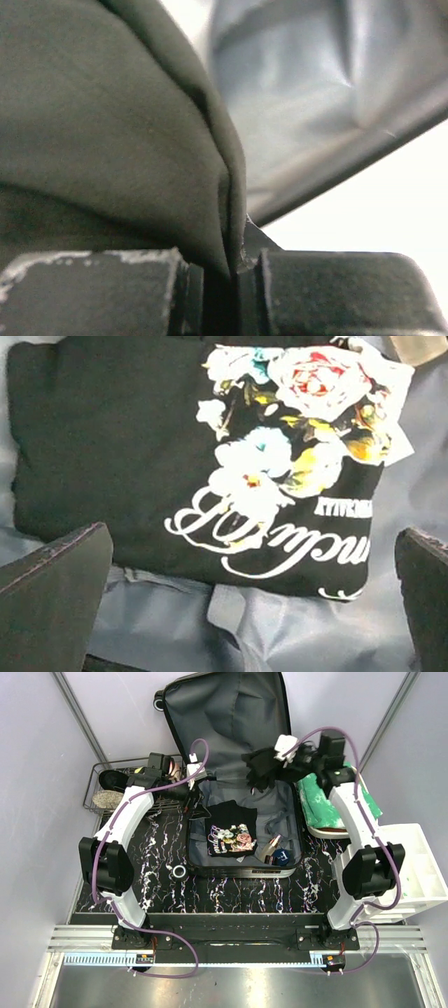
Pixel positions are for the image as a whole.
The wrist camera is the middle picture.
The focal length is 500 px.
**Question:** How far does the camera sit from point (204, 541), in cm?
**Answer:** Looks like 31.6 cm.

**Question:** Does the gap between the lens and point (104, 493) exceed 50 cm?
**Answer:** No

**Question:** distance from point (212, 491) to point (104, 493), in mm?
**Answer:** The distance is about 67 mm.

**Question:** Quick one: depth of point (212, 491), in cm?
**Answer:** The camera is 32.0 cm from point (212, 491).

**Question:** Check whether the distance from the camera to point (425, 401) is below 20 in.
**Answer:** Yes

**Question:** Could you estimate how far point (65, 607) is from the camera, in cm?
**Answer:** It's 12.2 cm away.

